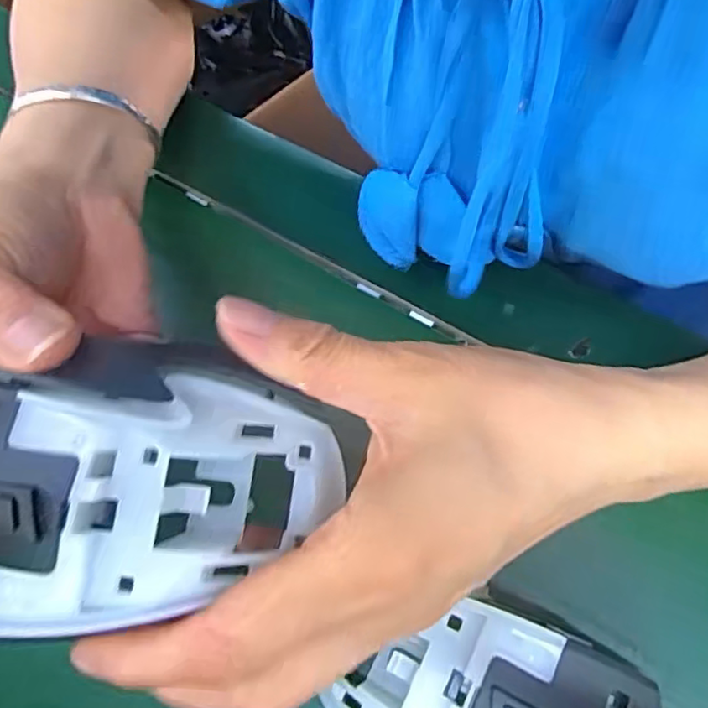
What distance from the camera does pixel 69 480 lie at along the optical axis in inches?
6.27

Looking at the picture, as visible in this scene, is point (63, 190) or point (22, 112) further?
point (22, 112)

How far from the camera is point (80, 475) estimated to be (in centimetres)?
16.0

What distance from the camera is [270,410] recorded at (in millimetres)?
176

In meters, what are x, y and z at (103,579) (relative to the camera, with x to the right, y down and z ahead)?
(-0.055, 0.050, 0.161)

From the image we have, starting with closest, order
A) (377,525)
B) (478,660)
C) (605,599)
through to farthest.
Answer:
1. (377,525)
2. (478,660)
3. (605,599)

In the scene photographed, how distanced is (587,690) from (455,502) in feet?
0.304

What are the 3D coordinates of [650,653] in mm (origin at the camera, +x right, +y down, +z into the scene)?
(105, 103, 216)

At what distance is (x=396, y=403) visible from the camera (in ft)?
0.545

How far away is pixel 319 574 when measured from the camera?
15.2 centimetres

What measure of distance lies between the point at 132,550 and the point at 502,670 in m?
0.112

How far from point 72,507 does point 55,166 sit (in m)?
0.139

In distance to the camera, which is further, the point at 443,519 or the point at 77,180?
the point at 77,180

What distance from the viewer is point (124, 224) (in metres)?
0.243

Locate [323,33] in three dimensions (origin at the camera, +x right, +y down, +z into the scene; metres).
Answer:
(-0.011, -0.123, 0.221)

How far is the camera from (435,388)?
0.536ft

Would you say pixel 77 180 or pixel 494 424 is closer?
pixel 494 424

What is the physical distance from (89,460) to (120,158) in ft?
0.509

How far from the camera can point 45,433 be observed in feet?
0.540

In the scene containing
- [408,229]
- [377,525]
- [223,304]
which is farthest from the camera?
[408,229]

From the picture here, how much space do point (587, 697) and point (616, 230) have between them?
14.9 centimetres

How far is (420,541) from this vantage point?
151 mm

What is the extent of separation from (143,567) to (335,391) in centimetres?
5.9
